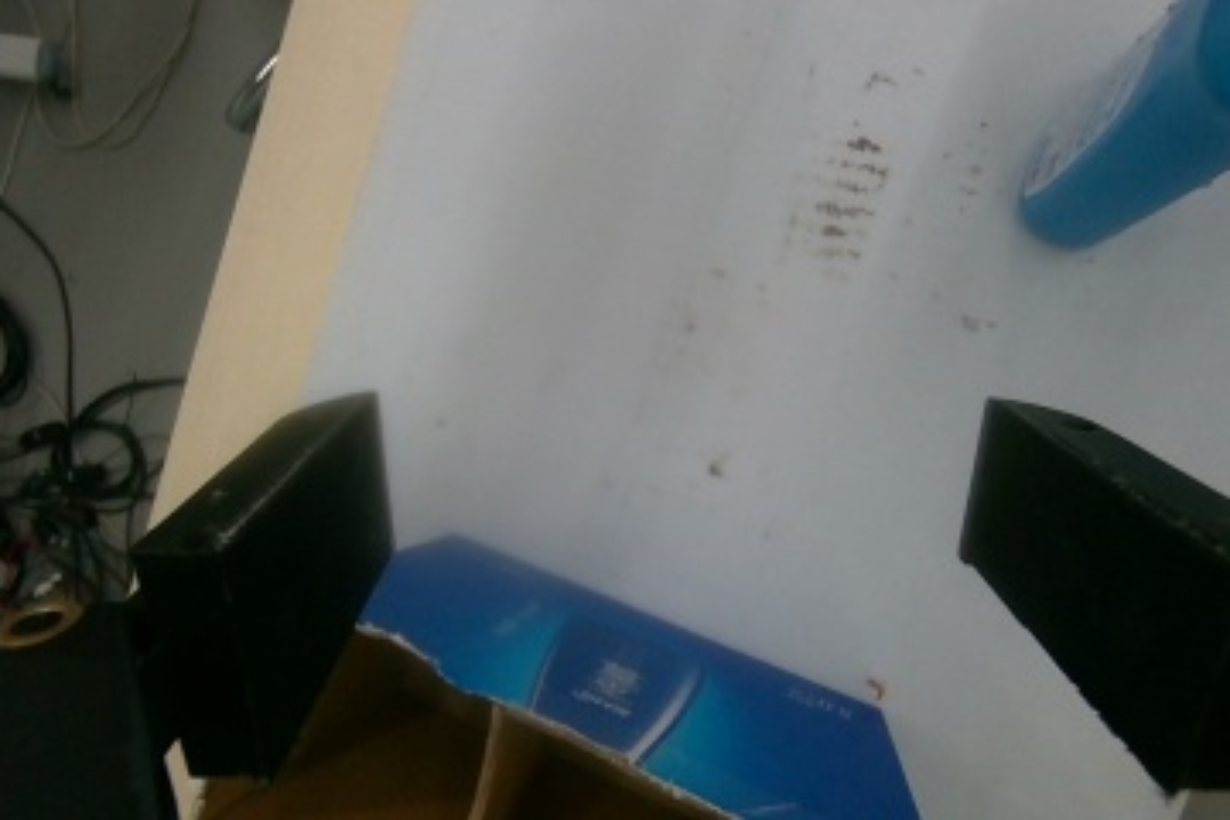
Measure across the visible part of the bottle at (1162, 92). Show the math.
Physical span: about 5.3 cm
Edge pixels: (1136, 43), (1210, 178)
Apparent span = sqrt((1210 - 1136)^2 + (178 - 43)^2) = 154 px
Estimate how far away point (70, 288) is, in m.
1.263
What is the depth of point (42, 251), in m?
1.273
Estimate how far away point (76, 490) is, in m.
1.264
